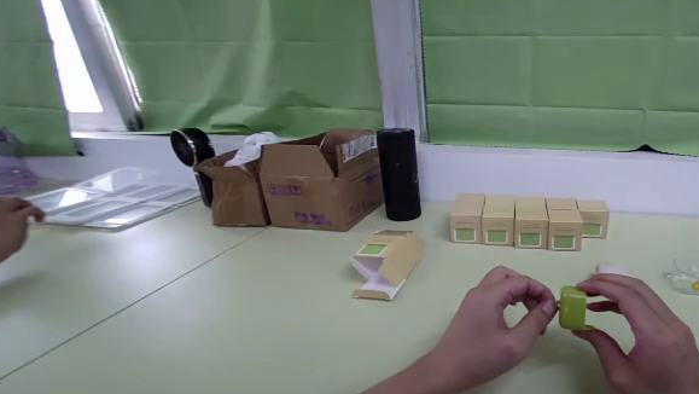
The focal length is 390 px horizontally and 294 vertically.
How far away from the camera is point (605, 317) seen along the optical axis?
330mm

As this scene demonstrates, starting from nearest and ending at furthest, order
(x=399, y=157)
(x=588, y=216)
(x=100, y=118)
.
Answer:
(x=588, y=216) < (x=399, y=157) < (x=100, y=118)

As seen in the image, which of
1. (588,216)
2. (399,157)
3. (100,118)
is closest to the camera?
(588,216)

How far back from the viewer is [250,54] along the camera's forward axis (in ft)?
3.13

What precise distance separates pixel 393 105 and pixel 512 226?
1.398 feet

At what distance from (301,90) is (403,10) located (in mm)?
351

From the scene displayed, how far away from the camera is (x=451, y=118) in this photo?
2.639ft

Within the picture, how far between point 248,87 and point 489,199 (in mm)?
690

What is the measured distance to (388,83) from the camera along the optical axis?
2.582ft

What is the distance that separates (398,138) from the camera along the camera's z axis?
2.234ft

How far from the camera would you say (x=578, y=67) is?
25.04 inches

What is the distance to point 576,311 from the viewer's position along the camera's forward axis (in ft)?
1.02

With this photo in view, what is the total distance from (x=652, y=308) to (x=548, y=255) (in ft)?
0.93

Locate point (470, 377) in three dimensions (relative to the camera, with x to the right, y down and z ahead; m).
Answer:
(0.093, 0.184, 0.315)

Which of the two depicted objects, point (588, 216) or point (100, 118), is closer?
point (588, 216)

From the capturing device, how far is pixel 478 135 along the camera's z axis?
78.3cm

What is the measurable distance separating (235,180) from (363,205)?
22.4cm

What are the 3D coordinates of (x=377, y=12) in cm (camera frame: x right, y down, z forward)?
(4.0, -47.3, 72.7)

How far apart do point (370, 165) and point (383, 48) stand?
0.31m

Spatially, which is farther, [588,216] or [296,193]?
[296,193]

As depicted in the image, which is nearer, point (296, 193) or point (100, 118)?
point (296, 193)

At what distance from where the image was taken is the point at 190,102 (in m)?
1.15

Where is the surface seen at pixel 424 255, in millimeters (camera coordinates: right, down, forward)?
(112, 121, 616)
